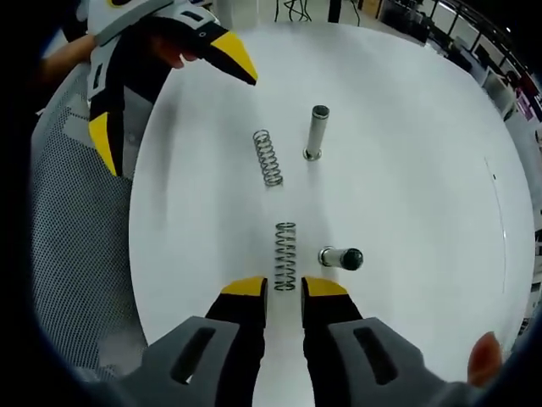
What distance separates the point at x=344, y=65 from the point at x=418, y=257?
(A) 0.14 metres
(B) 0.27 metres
(B) 0.27 metres

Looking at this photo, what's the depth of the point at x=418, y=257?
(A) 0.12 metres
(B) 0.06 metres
(A) 0.12 metres

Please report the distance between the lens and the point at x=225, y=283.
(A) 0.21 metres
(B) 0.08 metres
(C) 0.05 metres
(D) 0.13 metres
(D) 0.13 metres

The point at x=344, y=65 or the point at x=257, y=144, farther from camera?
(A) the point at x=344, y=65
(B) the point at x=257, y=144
(A) the point at x=344, y=65

